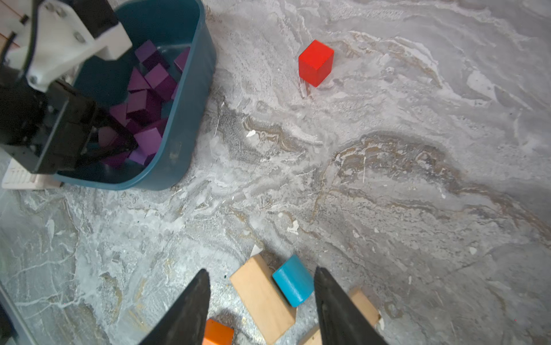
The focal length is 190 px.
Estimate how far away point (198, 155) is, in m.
0.255
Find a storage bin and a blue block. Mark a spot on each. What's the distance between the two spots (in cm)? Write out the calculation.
Storage bin: at (194, 114), depth ≈ 24.3 cm
Blue block: at (294, 282), depth ≈ 16.7 cm
Gap across the image ≈ 19.3 cm
Depth gap = 24.3 − 16.7 = 7.6 cm
Distance = √(gap across the image² + depth gap²) = √(19.3² + 7.6²) = 20.7 cm
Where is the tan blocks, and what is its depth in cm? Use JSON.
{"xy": [262, 302], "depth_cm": 16.8}
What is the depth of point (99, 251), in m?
0.247
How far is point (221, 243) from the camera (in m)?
0.217
